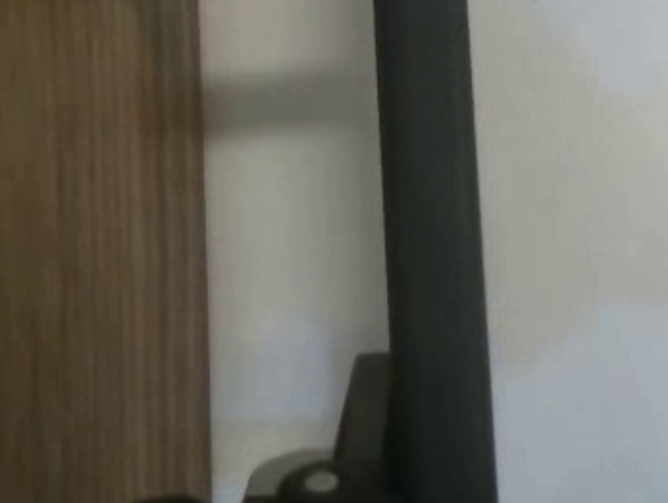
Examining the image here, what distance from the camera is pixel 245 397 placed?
24.3cm

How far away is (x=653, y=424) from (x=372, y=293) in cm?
6.2

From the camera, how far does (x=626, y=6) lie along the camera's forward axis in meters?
0.24

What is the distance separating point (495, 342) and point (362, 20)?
0.242ft

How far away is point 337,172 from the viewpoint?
0.24m

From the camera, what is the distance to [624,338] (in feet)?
0.76

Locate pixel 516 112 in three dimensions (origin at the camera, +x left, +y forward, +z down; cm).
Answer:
(-3.8, 23.9, -2.9)

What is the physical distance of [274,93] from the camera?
0.25 meters

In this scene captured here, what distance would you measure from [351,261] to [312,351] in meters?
0.02

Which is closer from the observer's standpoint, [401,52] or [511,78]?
[401,52]

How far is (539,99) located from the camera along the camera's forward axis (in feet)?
0.78

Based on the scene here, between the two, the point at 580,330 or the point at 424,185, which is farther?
the point at 580,330

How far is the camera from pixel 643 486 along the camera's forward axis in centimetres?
22.9

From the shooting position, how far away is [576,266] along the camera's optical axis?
0.23 metres

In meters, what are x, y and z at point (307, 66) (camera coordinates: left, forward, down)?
(0.006, 0.247, -0.039)

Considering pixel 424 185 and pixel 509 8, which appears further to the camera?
pixel 509 8

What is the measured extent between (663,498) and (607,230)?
5.4 cm

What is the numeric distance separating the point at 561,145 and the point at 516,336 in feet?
0.13

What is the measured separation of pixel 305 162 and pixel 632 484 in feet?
0.30

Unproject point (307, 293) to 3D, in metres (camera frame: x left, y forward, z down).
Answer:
(0.006, 0.243, 0.009)

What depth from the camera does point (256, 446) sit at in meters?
0.24
